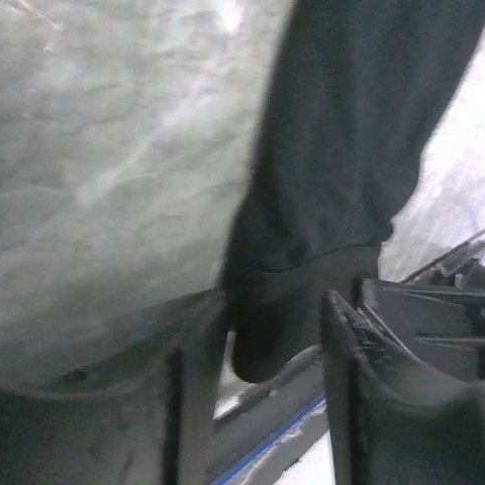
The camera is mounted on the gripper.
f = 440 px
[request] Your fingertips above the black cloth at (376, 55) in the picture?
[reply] No.
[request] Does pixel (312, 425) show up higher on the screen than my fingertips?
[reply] No.
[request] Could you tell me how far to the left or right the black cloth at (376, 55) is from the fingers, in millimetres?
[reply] 35 mm to the right.
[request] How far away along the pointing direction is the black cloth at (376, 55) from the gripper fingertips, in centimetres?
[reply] Roughly 6.2 cm.
